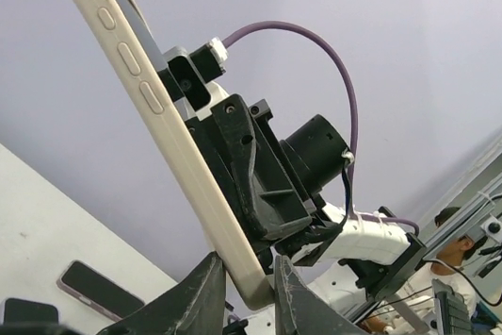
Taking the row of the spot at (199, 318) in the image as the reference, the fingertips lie above it.
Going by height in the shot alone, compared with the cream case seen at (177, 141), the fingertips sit lower.
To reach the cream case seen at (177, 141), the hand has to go left.
